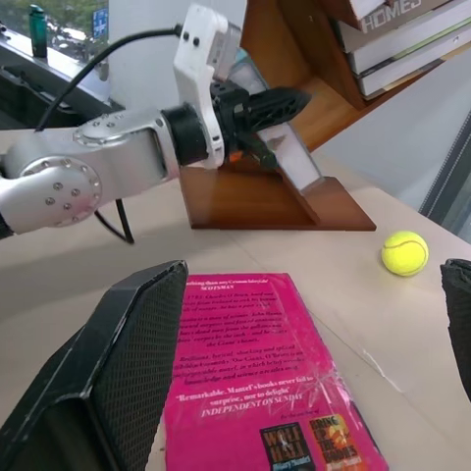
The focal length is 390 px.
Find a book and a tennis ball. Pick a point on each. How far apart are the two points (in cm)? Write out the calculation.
Book: at (259, 399), depth ≈ 29.4 cm
Tennis ball: at (405, 250), depth ≈ 49.4 cm
Difference across the image ≈ 20.6 cm
Depth difference = 49.4 - 29.4 = 20.0 cm
Distance = sqrt(difference across the image^2 + depth difference^2) = sqrt(20.6^2 + 20.0^2) = 28.7 cm
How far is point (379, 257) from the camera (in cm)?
54.7
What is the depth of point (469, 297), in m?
0.088
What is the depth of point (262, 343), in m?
0.341
